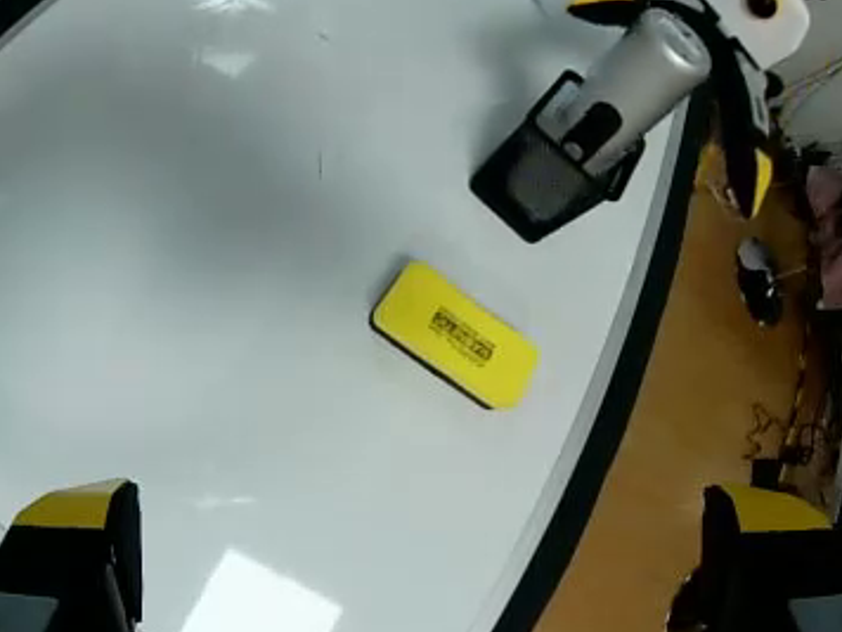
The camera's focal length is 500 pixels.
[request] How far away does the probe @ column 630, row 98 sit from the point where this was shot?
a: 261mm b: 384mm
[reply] a
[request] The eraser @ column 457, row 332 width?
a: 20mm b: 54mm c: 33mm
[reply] b
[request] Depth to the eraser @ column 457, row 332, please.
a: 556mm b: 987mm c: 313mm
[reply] c
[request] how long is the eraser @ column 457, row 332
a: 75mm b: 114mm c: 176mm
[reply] b
